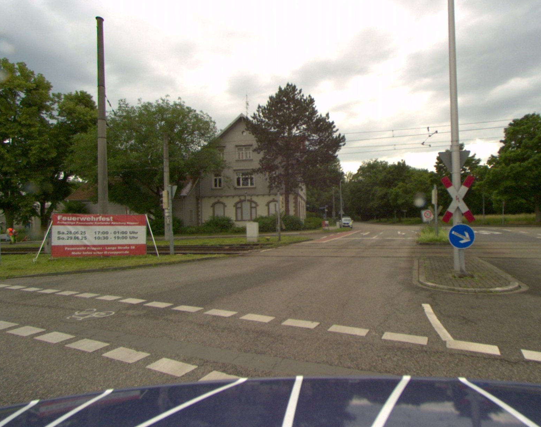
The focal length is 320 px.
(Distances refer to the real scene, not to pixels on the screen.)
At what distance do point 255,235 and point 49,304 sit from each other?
50.1 feet

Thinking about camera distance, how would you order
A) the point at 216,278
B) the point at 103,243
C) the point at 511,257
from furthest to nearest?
1. the point at 103,243
2. the point at 511,257
3. the point at 216,278

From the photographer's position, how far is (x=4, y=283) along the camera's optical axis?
386 inches

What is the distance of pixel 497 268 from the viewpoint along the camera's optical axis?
951 cm

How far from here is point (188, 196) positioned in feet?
127

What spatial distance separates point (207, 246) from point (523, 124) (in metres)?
39.8

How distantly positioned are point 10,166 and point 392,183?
66.0m

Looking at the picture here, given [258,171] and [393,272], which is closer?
[393,272]

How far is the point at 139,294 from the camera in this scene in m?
7.42

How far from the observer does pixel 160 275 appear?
10299mm

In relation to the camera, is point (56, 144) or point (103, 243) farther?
point (56, 144)

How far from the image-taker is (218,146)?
35.0 meters

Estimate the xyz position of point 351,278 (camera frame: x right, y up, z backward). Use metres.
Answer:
(2.25, -1.77, -8.43)

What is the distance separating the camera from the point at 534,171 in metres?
33.9

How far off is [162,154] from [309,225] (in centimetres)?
1927

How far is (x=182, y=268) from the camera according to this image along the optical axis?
38.5 feet

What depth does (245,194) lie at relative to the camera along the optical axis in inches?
1625

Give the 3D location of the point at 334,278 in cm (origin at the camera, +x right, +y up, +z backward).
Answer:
(181, -179, -859)

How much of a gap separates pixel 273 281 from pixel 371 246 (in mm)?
11332

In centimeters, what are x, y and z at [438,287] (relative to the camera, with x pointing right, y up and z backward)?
(385, -167, -686)

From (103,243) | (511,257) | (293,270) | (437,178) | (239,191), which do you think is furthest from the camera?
(437,178)

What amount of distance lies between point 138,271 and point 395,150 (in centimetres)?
1320

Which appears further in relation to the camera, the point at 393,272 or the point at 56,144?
the point at 56,144
